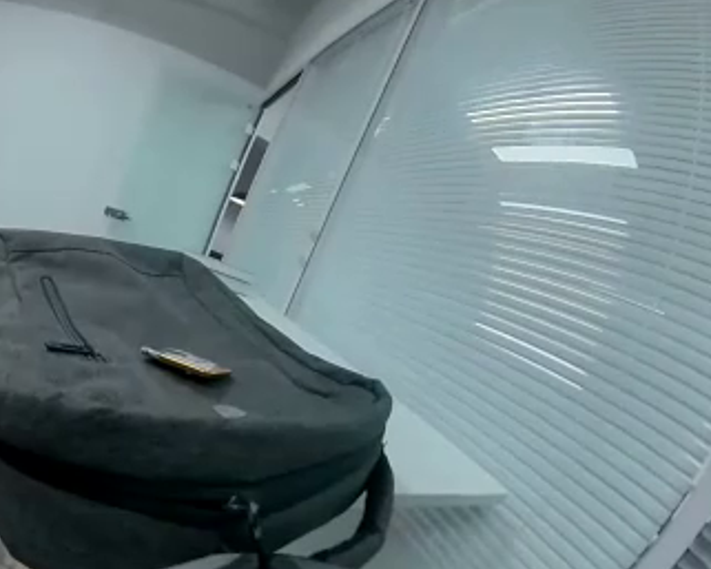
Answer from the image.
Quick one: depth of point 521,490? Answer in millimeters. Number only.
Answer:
439
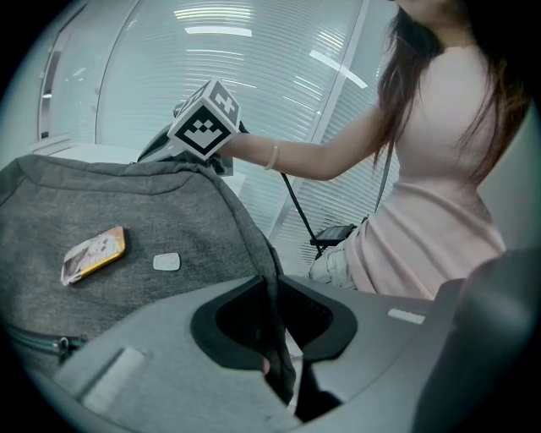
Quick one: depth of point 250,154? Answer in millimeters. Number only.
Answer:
229
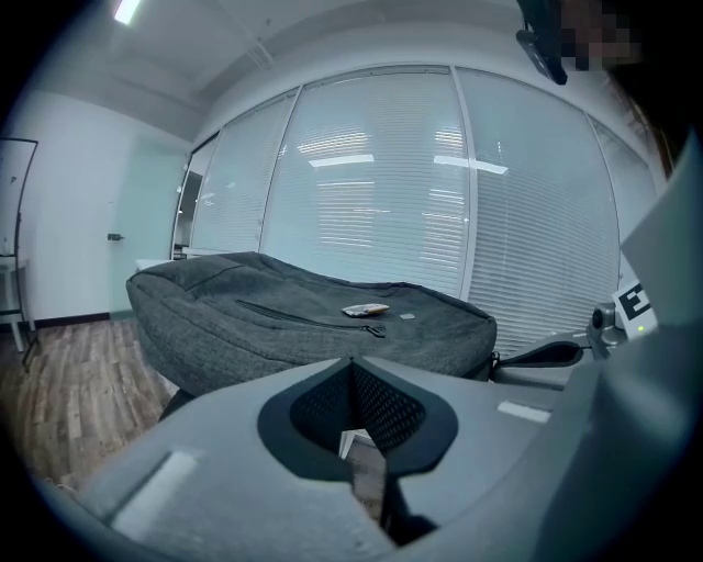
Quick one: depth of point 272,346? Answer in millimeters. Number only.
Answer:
113
